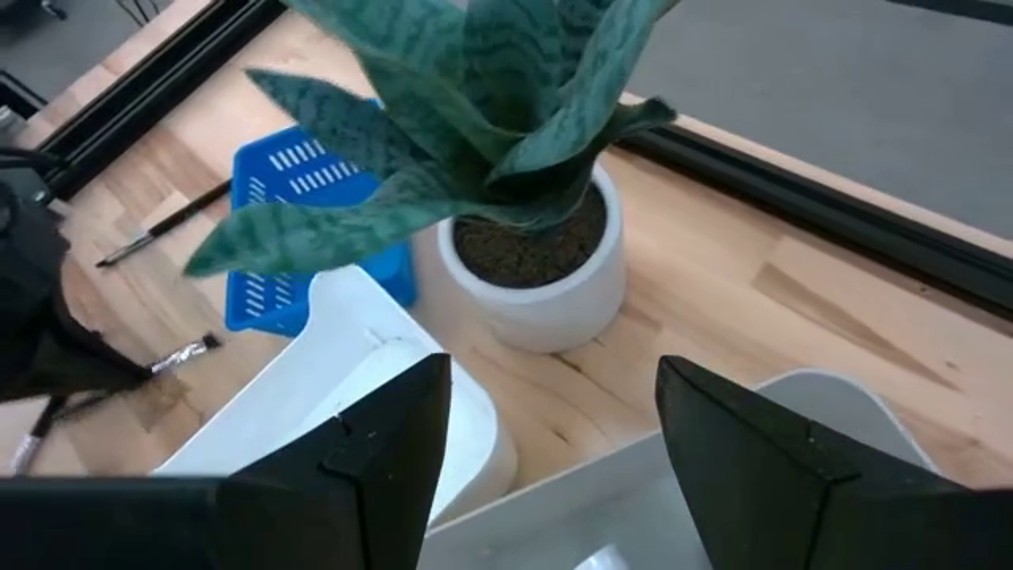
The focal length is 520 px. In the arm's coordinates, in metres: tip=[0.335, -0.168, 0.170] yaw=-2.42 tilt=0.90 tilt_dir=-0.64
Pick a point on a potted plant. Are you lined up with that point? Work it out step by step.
Potted plant: pixel (507, 189)
Spot straight below the gripper: (605, 472)
Error right in the picture ≈ -0.025 m
Error up in the picture ≈ 0.099 m
Picture right, in the arm's axes = (cos(yaw), sin(yaw)) = (cos(-2.42), sin(-2.42)) = (-0.751, -0.661)
Picture up, in the arm's axes = (-sin(yaw), cos(yaw)) = (0.661, -0.751)
Move = error right × picture right + error up × picture up = -0.025 × (-0.751, -0.661) + 0.099 × (0.661, -0.751) = (0.084, -0.058) m
Goal = tip + move = (0.335, -0.168) + (0.084, -0.058) = (0.419, -0.226) m
Distance to move = √(0.084² + (-0.058)²) = 0.102 m
Lined up (within 0.02 m)? 0.102 ≥ 0.02, so no
